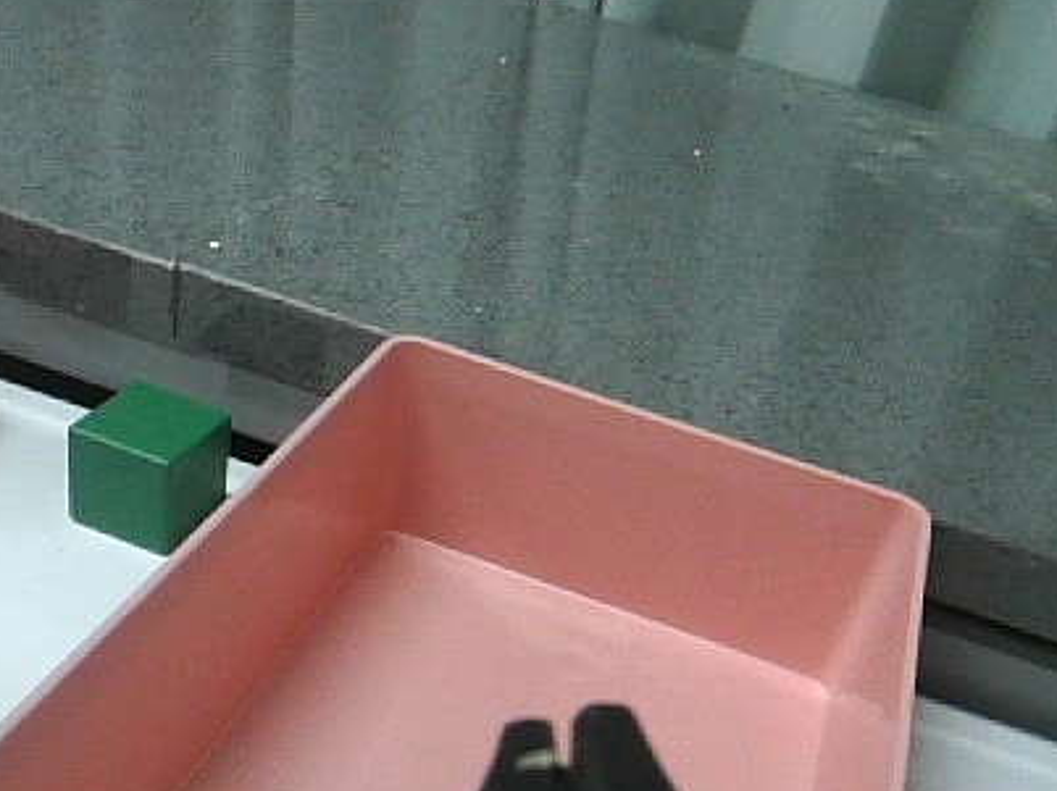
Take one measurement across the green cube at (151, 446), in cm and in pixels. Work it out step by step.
Actual size: about 6.7 cm
Endpoints: (120, 536), (171, 392)
Apparent size = sqrt((171 - 120)^2 + (536 - 392)^2) = 153 px
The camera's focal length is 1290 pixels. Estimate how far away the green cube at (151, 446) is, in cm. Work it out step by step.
Distance from the camera = focal length * actual size / apparent size = 1290 * 6.7 / 153 = 56.5 cm
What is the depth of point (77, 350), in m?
0.63
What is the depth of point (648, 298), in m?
0.67
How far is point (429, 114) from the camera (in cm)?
82.6
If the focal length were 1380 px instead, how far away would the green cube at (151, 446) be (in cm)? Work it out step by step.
Distance from the camera = focal length * actual size / apparent size = 1380 * 6.7 / 153 = 60.4 cm
